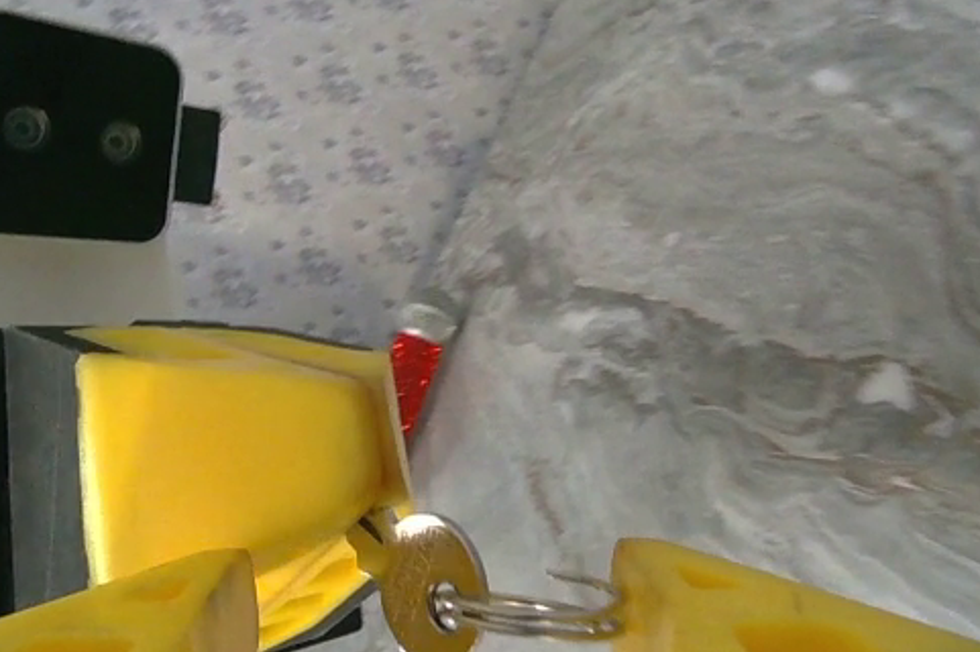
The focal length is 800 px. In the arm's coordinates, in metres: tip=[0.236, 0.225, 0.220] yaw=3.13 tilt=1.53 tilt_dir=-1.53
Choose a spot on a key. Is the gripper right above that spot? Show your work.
Key: pixel (432, 593)
Spot straight below the gripper: (433, 583)
Error right in the image ≈ 0.002 m
Error up in the image ≈ -0.004 m
Image right, in the arm's axes = (cos(yaw), sin(yaw)) = (cos(3.13), sin(3.13)) = (-1.000, 0.012)
Image up, in the arm's axes = (-sin(yaw), cos(yaw)) = (-0.012, -1.000)
Move = error right * image right + error up * image up = 0.002 * (-1.000, 0.012) + (-0.004) * (-0.012, -1.000) = (-0.002, 0.004) m
Target = tip + move = (0.236, 0.225) + (-0.002, 0.004) = (0.234, 0.229) m
Distance to move = sqrt((-0.002)^2 + 0.004^2) = 0.004 m
Lined up (within 0.02 m)? 0.004 < 0.02, so yes
